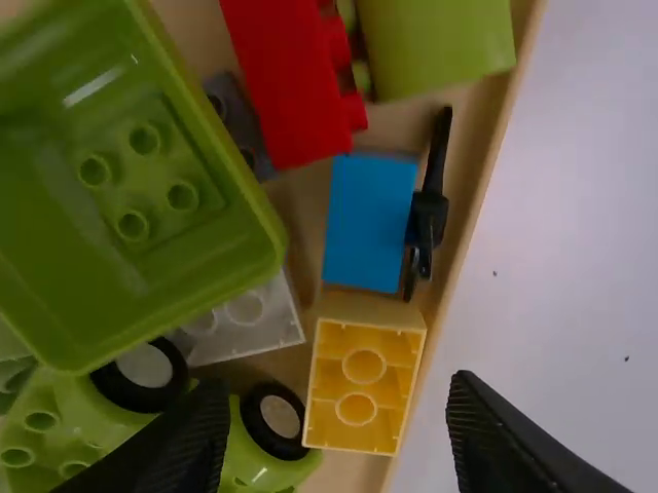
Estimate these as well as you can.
1. Where along the depth axis is point column 486, row 205, counting from the camera? In cm, please.
13.0 cm
2. How far is the blue block at column 371, row 221 away from point column 315, row 293? In cm, please.
4.8 cm
3. How far from the camera would you say the blue block at column 371, row 221 is? In cm, please.
9.8 cm
4. Say which is more distant from the camera: point column 409, row 298 or point column 113, row 312.
Point column 409, row 298
